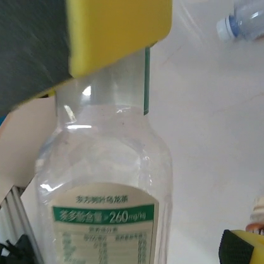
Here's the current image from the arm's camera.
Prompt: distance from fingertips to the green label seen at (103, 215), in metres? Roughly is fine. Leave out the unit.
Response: 0.01

